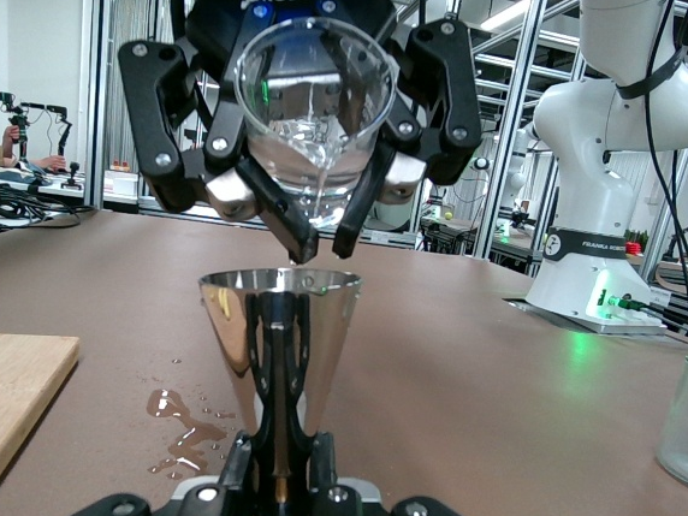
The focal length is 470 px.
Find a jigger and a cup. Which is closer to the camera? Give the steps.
Jigger: at (280, 320), depth ≈ 11.3 cm
Cup: at (315, 90), depth ≈ 19.7 cm
Compare the depths: 11.3 < 19.7
Answer: jigger
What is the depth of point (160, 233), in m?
1.065
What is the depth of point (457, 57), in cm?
21.2
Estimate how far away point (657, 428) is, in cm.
41.1
